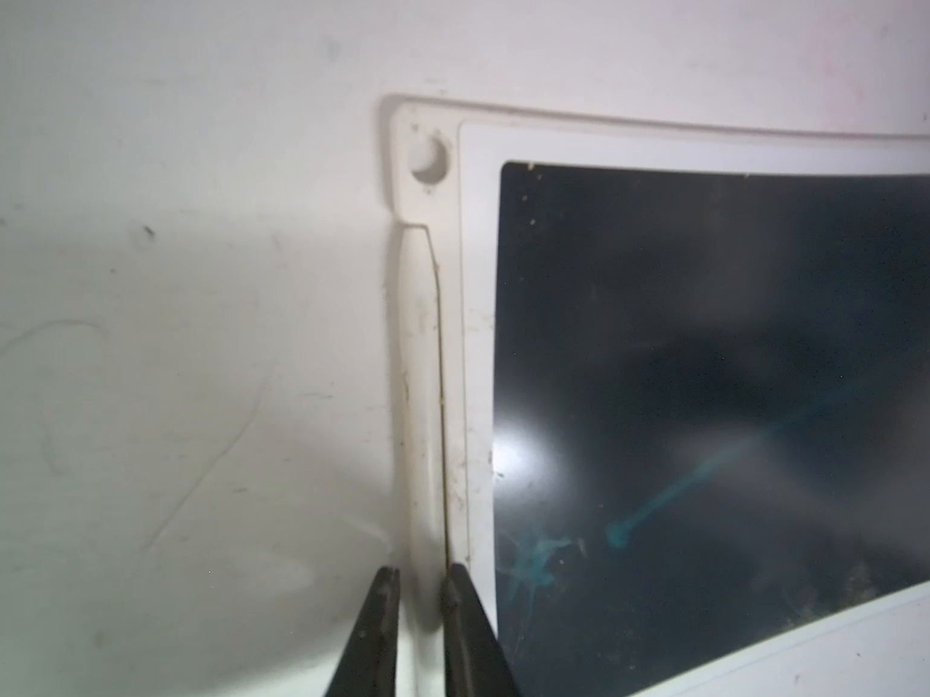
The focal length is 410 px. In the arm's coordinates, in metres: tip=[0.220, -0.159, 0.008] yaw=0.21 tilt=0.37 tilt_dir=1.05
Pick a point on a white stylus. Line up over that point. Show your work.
White stylus: pixel (421, 376)
Going straight down, the gripper lands at: (421, 580)
Offset right in the image ~ 0.000 m
Offset up in the image ~ 0.047 m
Image right, in the arm's axes = (cos(yaw), sin(yaw)) = (cos(0.21), sin(0.21)) = (0.978, 0.208)
Image up, in the arm's axes = (-sin(yaw), cos(yaw)) = (-0.208, 0.978)
Move = offset right * image right + offset up * image up = 0.000 * (0.978, 0.208) + 0.047 * (-0.208, 0.978) = (-0.010, 0.046) m
New position = tip + move = (0.220, -0.159) + (-0.010, 0.046) = (0.210, -0.113) m
Length of the move = sqrt((-0.010)**2 + 0.046**2) = 0.047 m
Already lined up (within 0.02 m)? 0.047 >= 0.02, so no
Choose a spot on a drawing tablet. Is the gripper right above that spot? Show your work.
Drawing tablet: pixel (759, 350)
Going straight down, the gripper lands at: (421, 580)
Offset right in the image ~ 0.097 m
Offset up in the image ~ 0.047 m
Image right, in the arm's axes = (cos(yaw), sin(yaw)) = (cos(0.21), sin(0.21)) = (0.978, 0.208)
Image up, in the arm's axes = (-sin(yaw), cos(yaw)) = (-0.208, 0.978)
Move = offset right * image right + offset up * image up = 0.097 * (0.978, 0.208) + 0.047 * (-0.208, 0.978) = (0.085, 0.066) m
New position = tip + move = (0.220, -0.159) + (0.085, 0.066) = (0.305, -0.093) m
Length of the move = sqrt(0.085**2 + 0.066**2) = 0.108 m
Lined up (within 0.02 m)? 0.108 >= 0.02, so no
